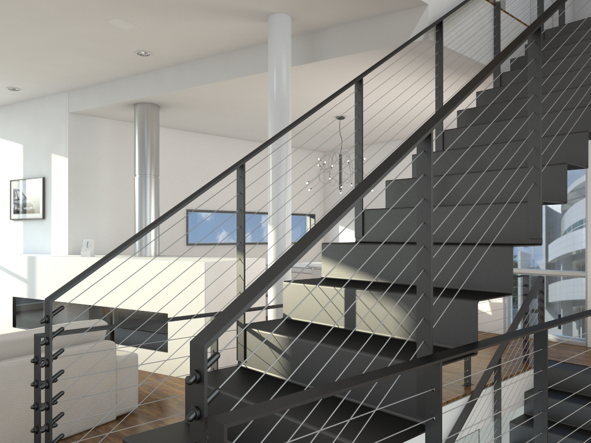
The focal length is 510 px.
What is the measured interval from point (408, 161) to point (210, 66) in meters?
3.04

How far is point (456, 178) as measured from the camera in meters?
2.45

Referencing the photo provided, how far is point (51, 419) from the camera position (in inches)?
61.7

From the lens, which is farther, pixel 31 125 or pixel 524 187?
pixel 31 125

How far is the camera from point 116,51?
12.5 ft

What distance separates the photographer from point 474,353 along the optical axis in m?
1.59

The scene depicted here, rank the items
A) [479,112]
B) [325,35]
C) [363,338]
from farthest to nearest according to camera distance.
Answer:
[325,35], [479,112], [363,338]

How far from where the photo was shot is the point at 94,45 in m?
3.70

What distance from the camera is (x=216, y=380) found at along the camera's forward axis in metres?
1.88

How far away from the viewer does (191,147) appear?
5784 millimetres

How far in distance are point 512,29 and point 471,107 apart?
95 centimetres

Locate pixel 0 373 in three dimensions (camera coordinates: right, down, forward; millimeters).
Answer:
(-1335, 628, 2318)

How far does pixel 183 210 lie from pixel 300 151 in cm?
199

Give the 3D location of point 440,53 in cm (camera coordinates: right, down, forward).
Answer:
(87, -108, 307)

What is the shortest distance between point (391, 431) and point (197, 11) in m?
2.72

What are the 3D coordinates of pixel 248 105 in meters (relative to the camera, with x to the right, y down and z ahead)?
(-0.42, -1.16, 4.61)

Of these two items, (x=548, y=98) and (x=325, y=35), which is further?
(x=325, y=35)

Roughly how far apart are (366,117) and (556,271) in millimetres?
2365

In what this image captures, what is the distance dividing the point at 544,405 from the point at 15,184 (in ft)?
17.3

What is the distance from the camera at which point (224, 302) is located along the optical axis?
3761mm

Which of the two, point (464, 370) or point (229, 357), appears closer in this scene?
point (464, 370)

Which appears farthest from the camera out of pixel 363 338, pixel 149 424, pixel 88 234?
pixel 88 234

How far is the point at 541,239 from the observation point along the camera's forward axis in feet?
6.31
